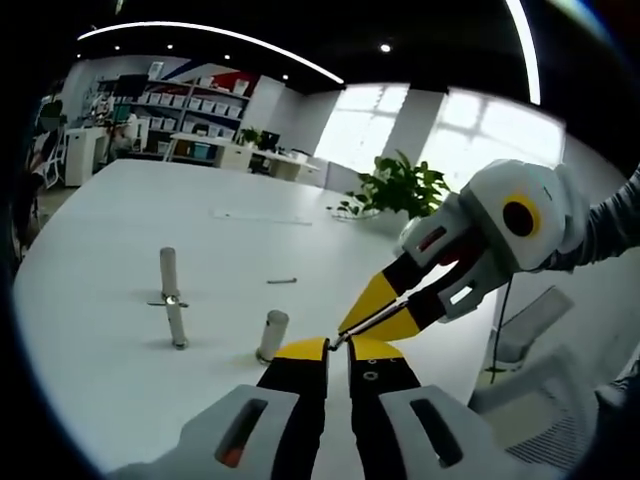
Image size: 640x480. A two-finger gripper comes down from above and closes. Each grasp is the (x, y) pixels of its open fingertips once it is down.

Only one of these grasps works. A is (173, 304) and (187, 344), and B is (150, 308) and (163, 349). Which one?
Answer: A

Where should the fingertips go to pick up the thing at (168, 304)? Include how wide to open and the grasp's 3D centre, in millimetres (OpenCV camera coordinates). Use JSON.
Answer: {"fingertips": [[149, 324], [209, 319]], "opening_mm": 63, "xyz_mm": [-140, 72, 147]}

